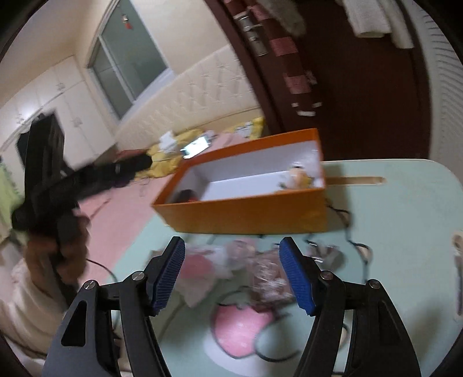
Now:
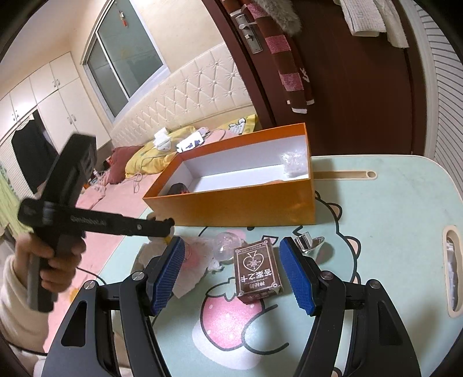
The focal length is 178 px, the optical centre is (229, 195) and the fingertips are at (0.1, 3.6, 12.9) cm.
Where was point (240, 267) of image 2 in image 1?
[252, 276]
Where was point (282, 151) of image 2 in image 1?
[294, 157]
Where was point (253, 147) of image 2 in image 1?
[264, 153]
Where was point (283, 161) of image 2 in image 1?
[293, 167]
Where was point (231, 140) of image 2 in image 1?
[243, 146]
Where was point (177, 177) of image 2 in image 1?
[185, 183]
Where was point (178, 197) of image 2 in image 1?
[187, 205]
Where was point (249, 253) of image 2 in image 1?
[261, 262]
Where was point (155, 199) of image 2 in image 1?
[163, 206]
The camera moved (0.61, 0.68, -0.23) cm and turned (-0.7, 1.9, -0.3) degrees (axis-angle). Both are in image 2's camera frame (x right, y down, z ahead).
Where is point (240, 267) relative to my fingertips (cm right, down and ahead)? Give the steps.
Same point in image 1: (252, 276)
Lens distortion: small
With the camera's turn undone = (252, 276) rotated by (0.7, -1.9, 0.3) degrees = (245, 273)
Shift in y = 273 - 267 = 6 px, too small to triangulate
Depth ≈ 15.7 cm
Right of the camera ≈ 1.0 cm
Down from the camera ≈ 6.8 cm
Offset = (right, down, depth) - fingertips = (1.0, 6.8, 15.7) - (0.1, 3.6, 12.9) = (0.9, 3.2, 2.8) cm
Would closing now pinch that exact spot? no
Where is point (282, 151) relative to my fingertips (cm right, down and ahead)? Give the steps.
Same point in image 1: (294, 157)
Lens distortion: small
With the camera's turn undone = (294, 157) rotated by (0.7, -1.9, 0.3) degrees = (288, 155)
Shift in x = 288 - 282 = 6 px, too small to triangulate
Depth ≈ 26.2 cm
Right of the camera ≈ 8.2 cm
Down from the camera ≈ -6.8 cm
Offset = (right, down, depth) - fingertips = (8.2, -6.8, 26.2) - (0.1, 3.6, 12.9) = (8.1, -10.4, 13.3) cm
Would closing now pinch that exact spot? no
